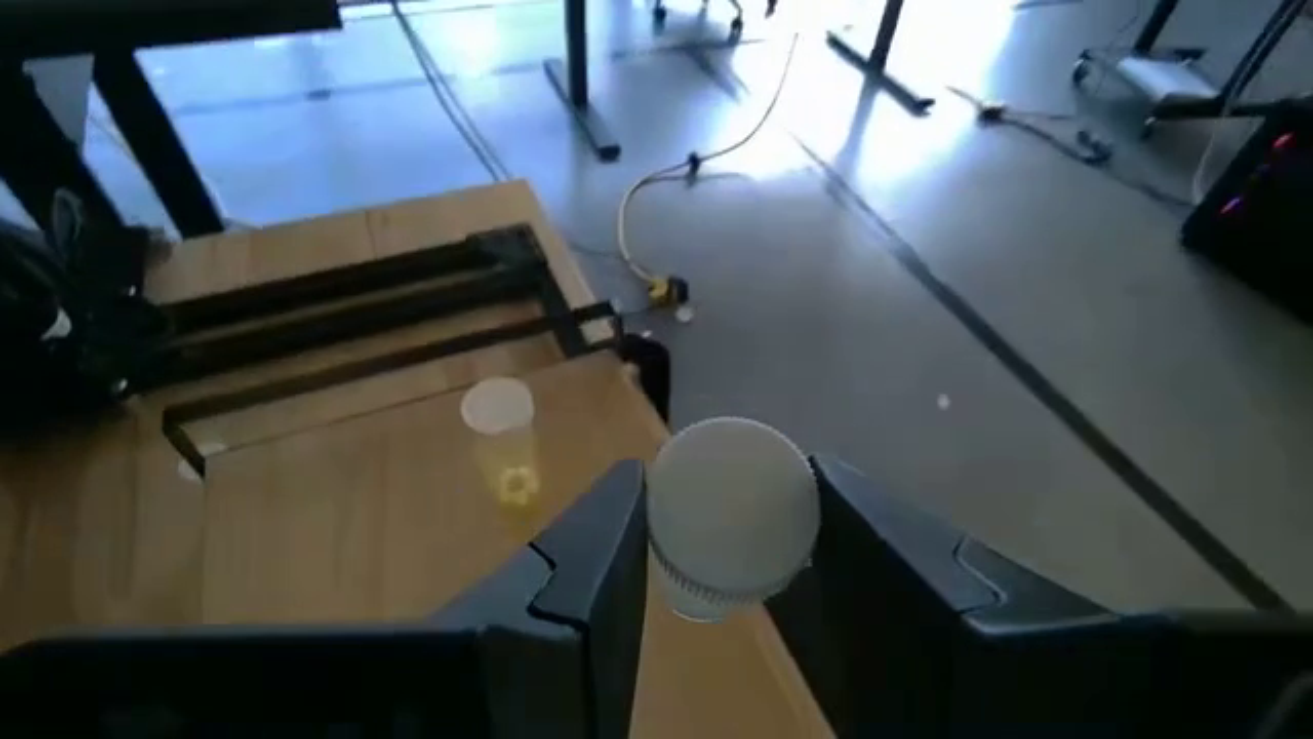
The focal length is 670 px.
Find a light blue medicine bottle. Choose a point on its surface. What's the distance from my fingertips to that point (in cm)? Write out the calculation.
Where the fingertips would meet: pixel (733, 485), depth ~ 10.9 cm
Light blue medicine bottle: pixel (733, 510), depth ~ 9.4 cm
Forward = object depth - fingertip depth = 9.4 - 10.9 = -1.5 cm
Right of the fingertips ~ -0.1 cm
Down from the fingertips ~ 0.1 cm
Total distance = sqrt(forward**2 + right**2 + down**2) = sqrt((-1.5)**2 + (-0.1)**2 + 0.1**2) = 1.5 cm
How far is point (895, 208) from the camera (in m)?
2.241
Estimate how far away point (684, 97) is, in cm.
265.8
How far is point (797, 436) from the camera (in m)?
1.571
